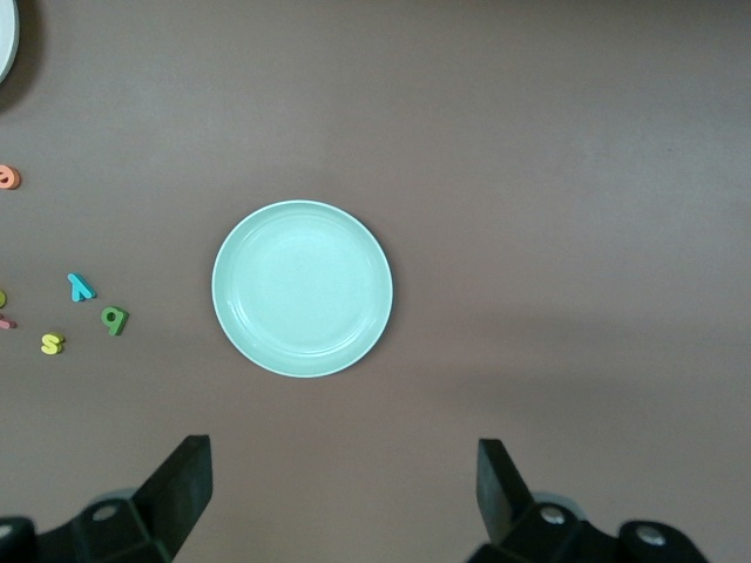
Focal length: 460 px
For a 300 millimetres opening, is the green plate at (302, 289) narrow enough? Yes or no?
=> yes
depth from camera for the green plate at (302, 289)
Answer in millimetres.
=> 519 millimetres
